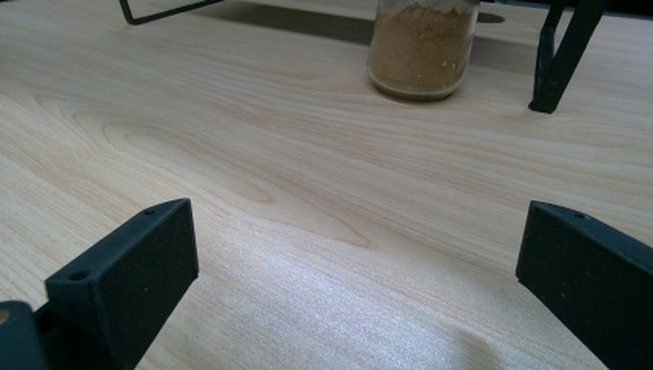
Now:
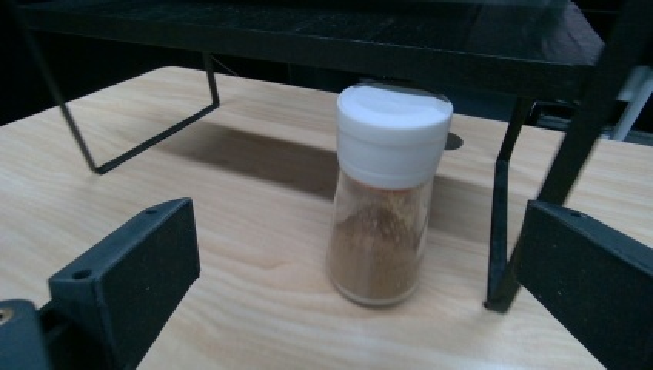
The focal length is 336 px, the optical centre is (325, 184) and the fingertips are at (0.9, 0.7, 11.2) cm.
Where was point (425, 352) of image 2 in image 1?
[469, 130]
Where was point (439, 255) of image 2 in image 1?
[482, 79]
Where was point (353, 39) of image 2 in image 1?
out of view
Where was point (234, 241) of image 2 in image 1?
[270, 64]
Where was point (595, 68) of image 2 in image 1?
out of view
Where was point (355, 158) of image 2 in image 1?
out of view
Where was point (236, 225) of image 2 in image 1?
[272, 55]
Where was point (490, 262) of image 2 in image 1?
[536, 75]
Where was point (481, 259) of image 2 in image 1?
[526, 83]
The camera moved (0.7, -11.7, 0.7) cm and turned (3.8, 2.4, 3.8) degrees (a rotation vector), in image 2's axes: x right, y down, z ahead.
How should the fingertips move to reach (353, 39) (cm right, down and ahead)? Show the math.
Same point in image 1: out of view, so can't triangulate
Depth ≈ 20.5 cm
Right of the camera = (x - centre x) · depth / focal length = (353 - 325) · 20.5 / 336 = 1.7 cm
Down from the camera = (y - centre y) · depth / focal length = (39 - 184) · 20.5 / 336 = -8.8 cm
Offset = (right, down, depth) - fingertips = (1.7, -8.8, 20.5) - (0.9, 0.7, 11.2) = (0.8, -9.5, 9.3) cm
Between the fingers? no
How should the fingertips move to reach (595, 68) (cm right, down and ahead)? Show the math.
Same point in image 1: out of view, so can't triangulate
Depth ≈ 16.3 cm
Right of the camera = (x - centre x) · depth / focal length = (595 - 325) · 16.3 / 336 = 13.1 cm
Down from the camera = (y - centre y) · depth / focal length = (68 - 184) · 16.3 / 336 = -5.6 cm
Offset = (right, down, depth) - fingertips = (13.1, -5.6, 16.3) - (0.9, 0.7, 11.2) = (12.2, -6.3, 5.1) cm
Between the fingers? no
